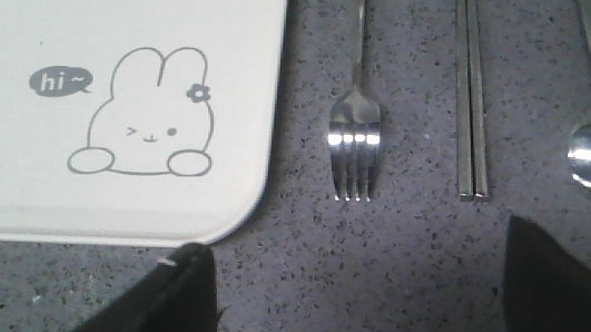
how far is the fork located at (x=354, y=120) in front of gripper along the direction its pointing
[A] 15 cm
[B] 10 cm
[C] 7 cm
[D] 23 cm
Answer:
A
